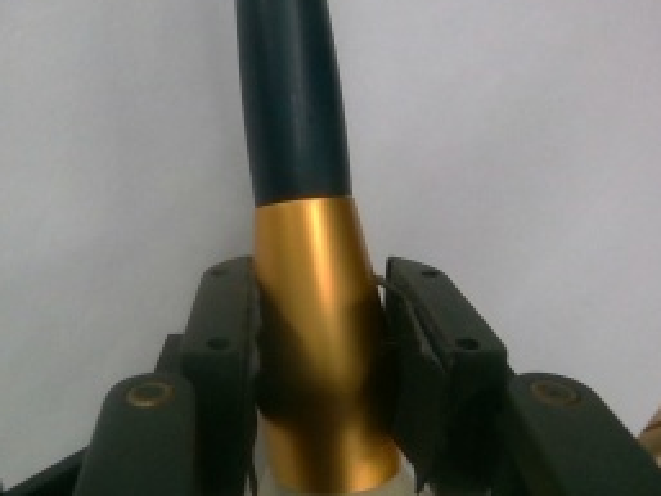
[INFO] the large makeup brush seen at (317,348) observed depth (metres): 0.075
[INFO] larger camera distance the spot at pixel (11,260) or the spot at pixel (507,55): spot at pixel (507,55)
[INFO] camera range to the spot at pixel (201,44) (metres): 0.128
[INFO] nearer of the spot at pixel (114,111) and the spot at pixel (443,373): spot at pixel (443,373)
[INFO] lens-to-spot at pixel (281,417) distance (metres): 0.077
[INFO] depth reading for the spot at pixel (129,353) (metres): 0.116
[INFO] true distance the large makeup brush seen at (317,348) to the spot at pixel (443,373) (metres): 0.017
